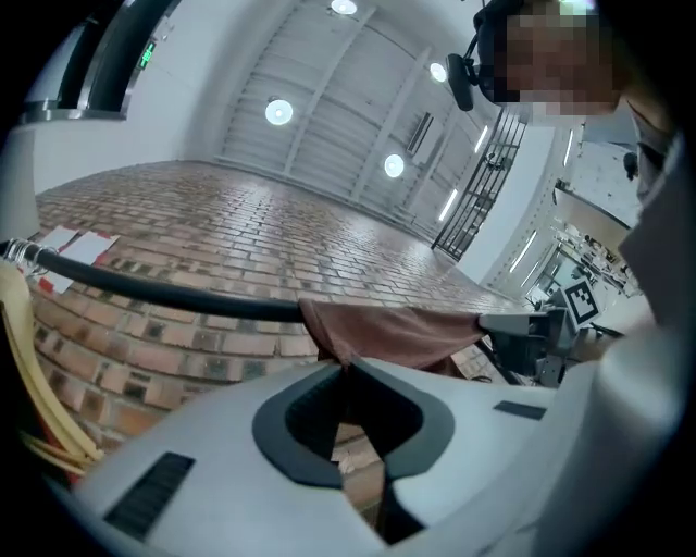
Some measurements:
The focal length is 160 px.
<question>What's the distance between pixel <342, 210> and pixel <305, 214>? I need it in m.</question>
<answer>1.30 m</answer>
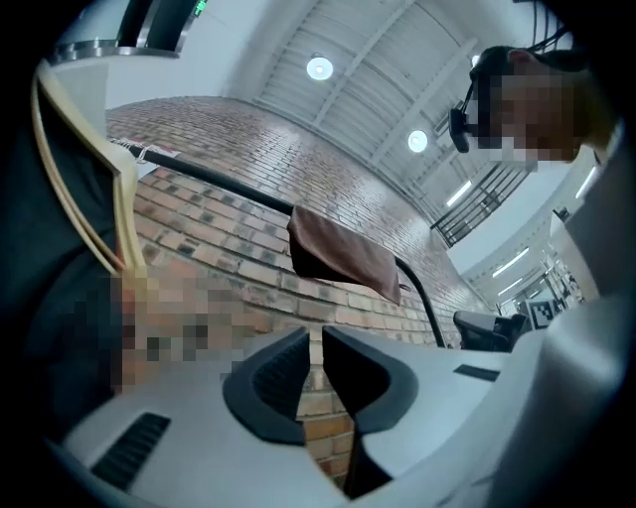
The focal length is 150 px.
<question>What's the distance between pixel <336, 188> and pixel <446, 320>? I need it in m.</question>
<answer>1.33 m</answer>
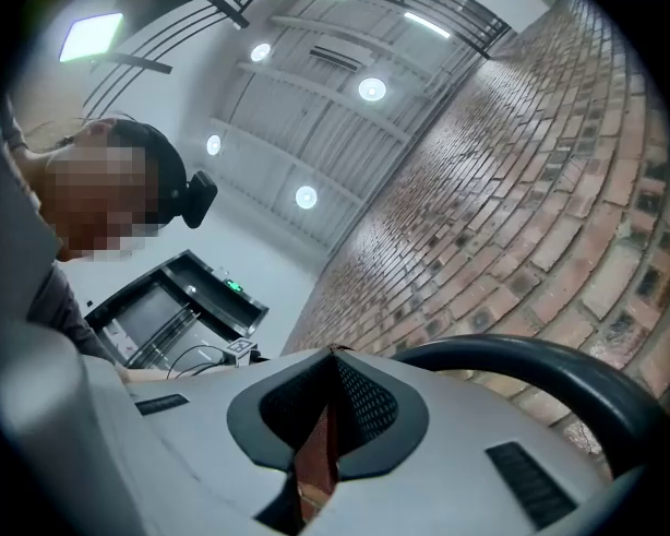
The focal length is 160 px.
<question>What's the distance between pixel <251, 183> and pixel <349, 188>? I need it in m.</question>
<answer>2.93 m</answer>
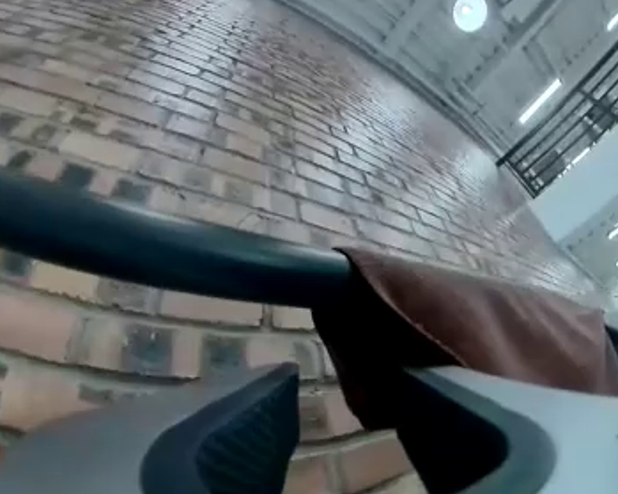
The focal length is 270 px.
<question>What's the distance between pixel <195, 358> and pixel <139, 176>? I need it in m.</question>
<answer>0.24 m</answer>
